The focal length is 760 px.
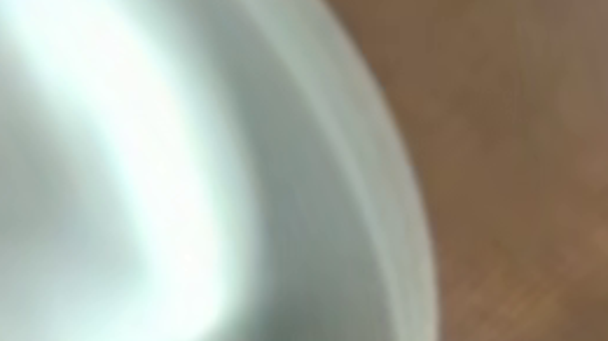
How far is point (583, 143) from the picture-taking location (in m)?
0.168

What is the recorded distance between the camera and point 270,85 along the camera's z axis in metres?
0.169

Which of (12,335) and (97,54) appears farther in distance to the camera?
(12,335)

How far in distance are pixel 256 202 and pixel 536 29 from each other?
0.242 ft

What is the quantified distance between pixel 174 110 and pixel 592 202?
9.8 centimetres

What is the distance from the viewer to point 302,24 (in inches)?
6.51

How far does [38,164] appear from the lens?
181mm

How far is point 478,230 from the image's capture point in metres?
0.180

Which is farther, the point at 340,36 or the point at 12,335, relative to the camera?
the point at 12,335

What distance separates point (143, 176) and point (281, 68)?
0.136 ft

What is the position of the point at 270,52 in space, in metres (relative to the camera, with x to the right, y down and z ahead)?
(-0.007, -0.025, 0.166)

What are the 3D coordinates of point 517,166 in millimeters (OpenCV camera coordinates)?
(50, -1, 172)

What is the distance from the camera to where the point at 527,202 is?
0.575 feet

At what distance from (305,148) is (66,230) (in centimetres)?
6.2

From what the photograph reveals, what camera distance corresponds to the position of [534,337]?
0.621 ft

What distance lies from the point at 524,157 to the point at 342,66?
0.046 m

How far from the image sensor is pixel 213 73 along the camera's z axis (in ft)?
0.552

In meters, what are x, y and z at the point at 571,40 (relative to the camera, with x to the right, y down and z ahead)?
(0.057, -0.028, 0.160)

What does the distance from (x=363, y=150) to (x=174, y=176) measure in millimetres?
44

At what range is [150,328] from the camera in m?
0.196
